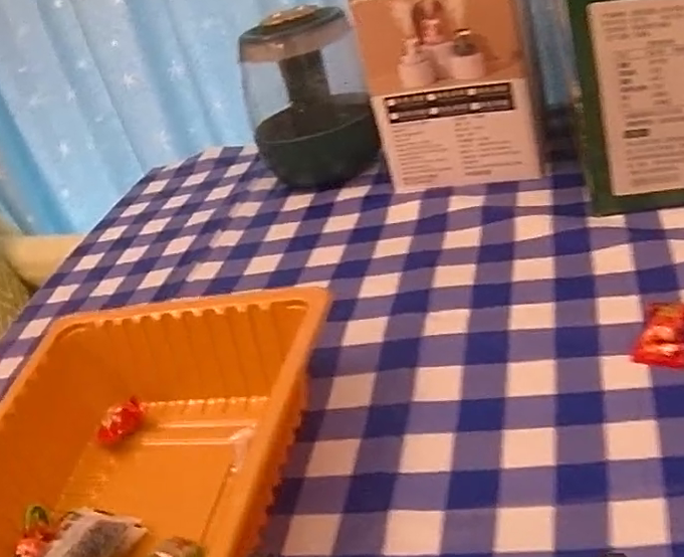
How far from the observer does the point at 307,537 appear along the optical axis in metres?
0.375

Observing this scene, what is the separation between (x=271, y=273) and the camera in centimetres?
61.0

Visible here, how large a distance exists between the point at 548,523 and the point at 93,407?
324 mm

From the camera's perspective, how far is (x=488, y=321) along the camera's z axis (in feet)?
1.560

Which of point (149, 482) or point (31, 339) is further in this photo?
point (31, 339)

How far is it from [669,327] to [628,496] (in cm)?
11.4

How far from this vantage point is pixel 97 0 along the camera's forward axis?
3.519 feet

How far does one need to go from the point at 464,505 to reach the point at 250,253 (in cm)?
34.5

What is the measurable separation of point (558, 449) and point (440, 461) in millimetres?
64

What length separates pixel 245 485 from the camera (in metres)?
0.329

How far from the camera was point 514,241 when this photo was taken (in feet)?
1.800

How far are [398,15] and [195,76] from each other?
1.991 ft

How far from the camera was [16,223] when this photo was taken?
1.525m

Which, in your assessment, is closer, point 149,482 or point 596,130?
point 149,482

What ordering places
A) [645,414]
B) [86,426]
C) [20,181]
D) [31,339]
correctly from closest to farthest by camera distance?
1. [645,414]
2. [86,426]
3. [31,339]
4. [20,181]

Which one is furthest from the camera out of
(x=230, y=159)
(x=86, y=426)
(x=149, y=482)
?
(x=230, y=159)

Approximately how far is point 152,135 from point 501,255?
831 millimetres

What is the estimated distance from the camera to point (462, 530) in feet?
1.147

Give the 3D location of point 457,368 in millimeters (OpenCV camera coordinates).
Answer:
(70, 54, 448)

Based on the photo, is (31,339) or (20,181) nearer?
(31,339)

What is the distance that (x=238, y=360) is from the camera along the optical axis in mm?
475

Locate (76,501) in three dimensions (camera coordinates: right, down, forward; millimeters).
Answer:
(-174, 137, 449)

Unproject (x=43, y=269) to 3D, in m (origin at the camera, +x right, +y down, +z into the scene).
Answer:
(-0.560, -0.030, 1.337)
